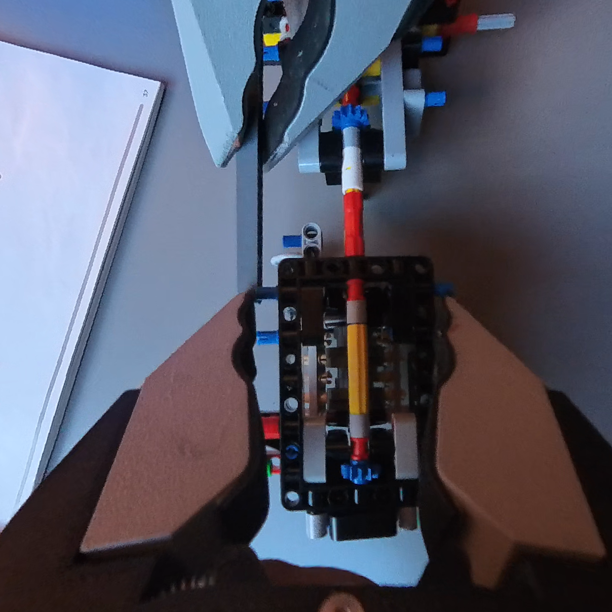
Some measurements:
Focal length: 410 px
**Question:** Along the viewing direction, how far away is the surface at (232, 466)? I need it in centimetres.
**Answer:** 7.4

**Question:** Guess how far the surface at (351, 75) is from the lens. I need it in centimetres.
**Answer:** 13.3

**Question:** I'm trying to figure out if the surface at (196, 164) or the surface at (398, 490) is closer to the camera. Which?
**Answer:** surface at (398, 490)

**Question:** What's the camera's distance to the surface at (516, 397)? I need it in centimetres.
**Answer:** 8.3

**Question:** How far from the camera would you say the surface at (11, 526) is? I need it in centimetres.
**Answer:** 6.6

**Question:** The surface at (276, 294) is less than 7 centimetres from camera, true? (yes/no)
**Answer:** no

